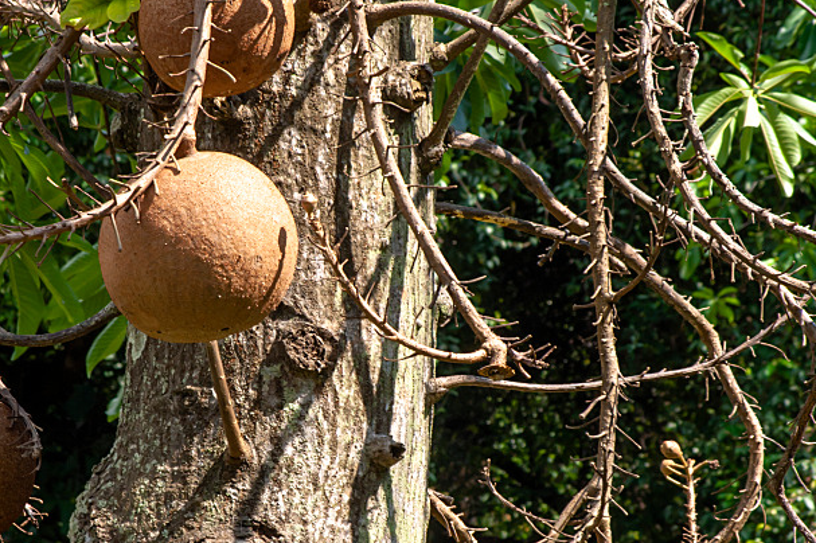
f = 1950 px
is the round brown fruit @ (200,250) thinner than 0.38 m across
yes
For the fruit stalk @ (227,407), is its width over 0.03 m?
no
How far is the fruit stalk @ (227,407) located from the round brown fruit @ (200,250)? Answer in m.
0.32 m
